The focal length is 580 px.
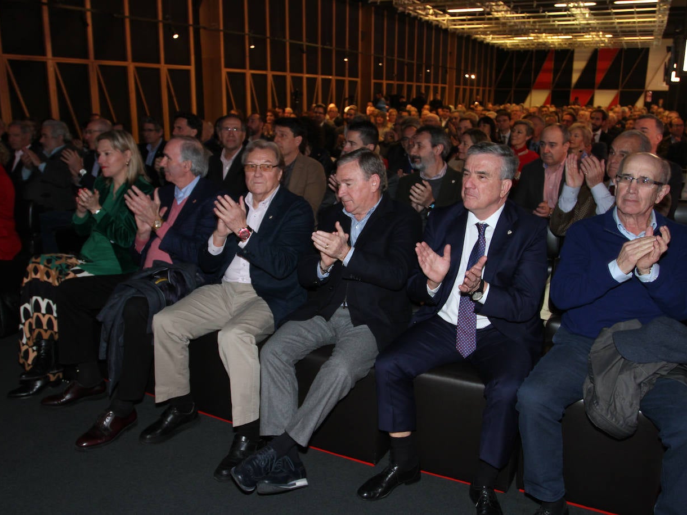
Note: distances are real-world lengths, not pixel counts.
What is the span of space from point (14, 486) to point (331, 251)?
1689 millimetres

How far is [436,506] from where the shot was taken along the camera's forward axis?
2324 millimetres

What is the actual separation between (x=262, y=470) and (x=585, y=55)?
3063 centimetres

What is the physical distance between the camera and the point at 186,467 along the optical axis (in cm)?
259

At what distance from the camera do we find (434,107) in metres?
15.0

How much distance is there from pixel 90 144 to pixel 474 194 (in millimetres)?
4568

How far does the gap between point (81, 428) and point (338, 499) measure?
4.67 feet

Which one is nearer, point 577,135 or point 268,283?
point 268,283

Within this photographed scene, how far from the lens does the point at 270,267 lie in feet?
8.99

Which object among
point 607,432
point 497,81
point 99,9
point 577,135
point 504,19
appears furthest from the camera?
point 497,81

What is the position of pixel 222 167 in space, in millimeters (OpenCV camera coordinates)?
(-1135, -847, 5379)

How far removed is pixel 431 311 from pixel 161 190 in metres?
1.80

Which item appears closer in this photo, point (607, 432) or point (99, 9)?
point (607, 432)

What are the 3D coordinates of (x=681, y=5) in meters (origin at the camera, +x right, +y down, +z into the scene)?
(10.02, -7.47, 17.22)

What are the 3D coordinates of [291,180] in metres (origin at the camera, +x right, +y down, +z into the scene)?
(-0.41, -0.62, 4.59)

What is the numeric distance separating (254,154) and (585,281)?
1674mm

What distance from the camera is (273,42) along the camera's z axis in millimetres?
12854

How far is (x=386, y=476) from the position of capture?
2.39 metres

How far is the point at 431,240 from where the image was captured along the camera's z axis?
8.73ft

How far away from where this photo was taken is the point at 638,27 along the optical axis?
21157mm

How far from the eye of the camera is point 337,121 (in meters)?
10.7

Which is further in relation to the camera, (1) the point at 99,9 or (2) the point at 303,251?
(1) the point at 99,9

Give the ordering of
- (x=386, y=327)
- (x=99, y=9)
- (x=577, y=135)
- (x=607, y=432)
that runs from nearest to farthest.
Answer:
(x=607, y=432), (x=386, y=327), (x=577, y=135), (x=99, y=9)
